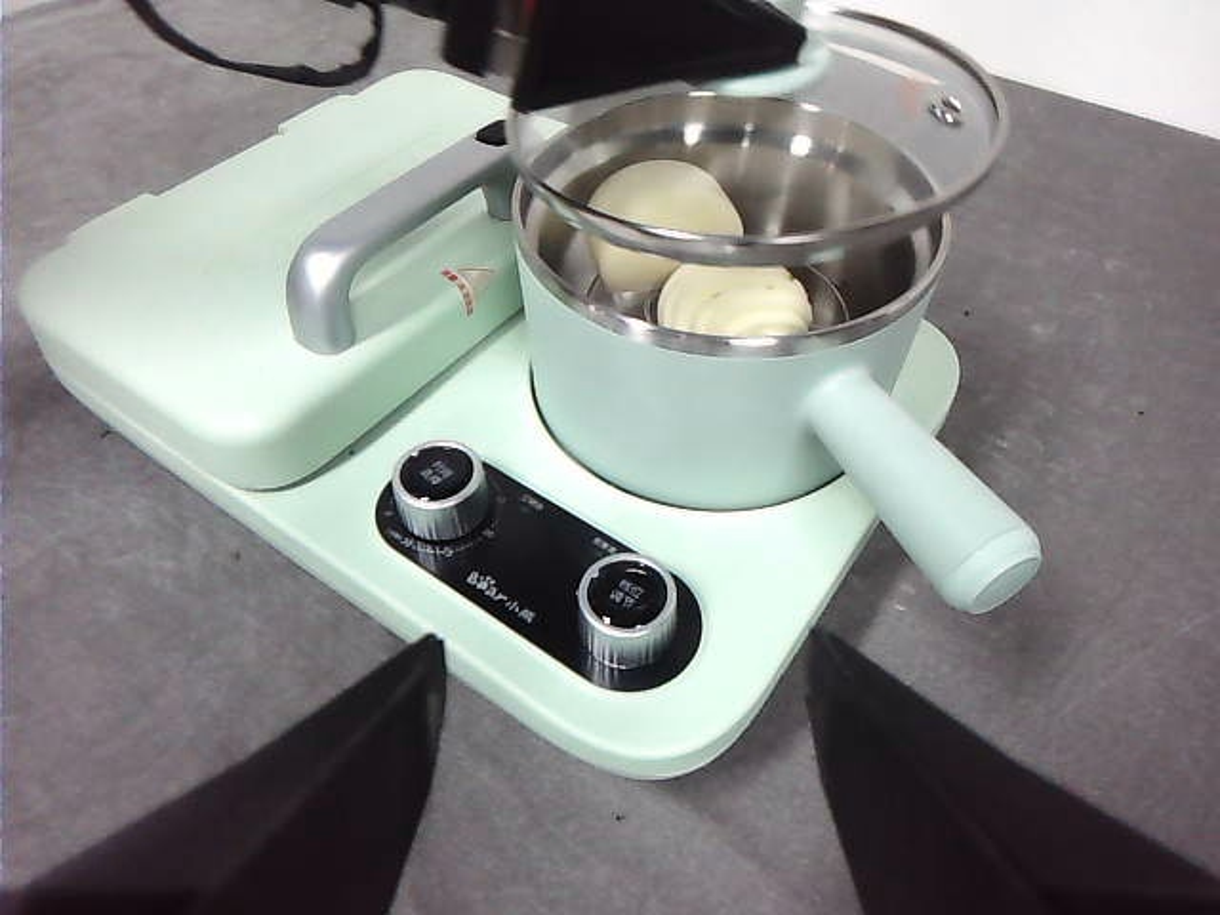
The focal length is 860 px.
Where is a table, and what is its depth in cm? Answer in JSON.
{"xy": [153, 631], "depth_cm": 34.9}
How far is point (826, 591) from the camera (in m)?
0.304
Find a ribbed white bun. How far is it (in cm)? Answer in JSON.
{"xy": [740, 302], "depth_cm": 30.5}
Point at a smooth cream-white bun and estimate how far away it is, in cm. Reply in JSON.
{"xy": [664, 204], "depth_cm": 33.6}
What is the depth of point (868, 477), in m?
0.269
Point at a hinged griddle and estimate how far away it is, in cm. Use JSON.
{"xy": [229, 305], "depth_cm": 34.8}
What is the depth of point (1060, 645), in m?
0.352
